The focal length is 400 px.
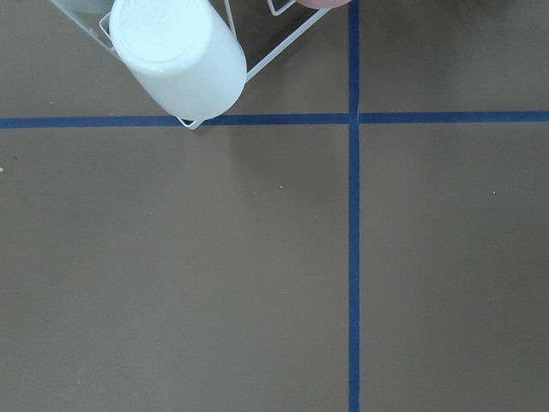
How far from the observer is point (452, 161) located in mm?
360

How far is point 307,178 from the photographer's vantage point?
0.367m

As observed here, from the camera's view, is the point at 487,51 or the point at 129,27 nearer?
the point at 129,27

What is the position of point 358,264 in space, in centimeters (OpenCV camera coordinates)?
(7.6, 5.2, 36.6)

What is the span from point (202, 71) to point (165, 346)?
261 mm

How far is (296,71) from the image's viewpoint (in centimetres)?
36.6

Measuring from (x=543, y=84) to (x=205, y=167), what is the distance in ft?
1.030

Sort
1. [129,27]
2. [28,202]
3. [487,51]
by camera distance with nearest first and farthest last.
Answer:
[129,27], [487,51], [28,202]

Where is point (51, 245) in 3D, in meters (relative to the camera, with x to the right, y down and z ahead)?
(-0.214, 0.035, 0.382)

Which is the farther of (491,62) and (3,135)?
(3,135)

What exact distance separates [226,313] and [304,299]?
0.241 feet

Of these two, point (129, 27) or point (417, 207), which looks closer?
point (129, 27)

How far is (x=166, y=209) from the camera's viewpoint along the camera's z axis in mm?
375

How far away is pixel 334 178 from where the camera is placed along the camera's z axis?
366 mm

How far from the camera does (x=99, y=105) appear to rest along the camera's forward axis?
0.377m

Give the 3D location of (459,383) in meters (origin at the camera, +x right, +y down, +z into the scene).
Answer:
(0.169, 0.160, 0.364)

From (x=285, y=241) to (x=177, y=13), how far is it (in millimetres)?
213

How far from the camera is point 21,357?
15.15 inches

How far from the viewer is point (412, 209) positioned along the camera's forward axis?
363mm

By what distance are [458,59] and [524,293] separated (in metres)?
0.219

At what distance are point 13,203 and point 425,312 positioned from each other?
0.402m

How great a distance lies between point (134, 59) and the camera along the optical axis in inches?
8.86

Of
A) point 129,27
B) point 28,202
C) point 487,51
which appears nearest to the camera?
point 129,27
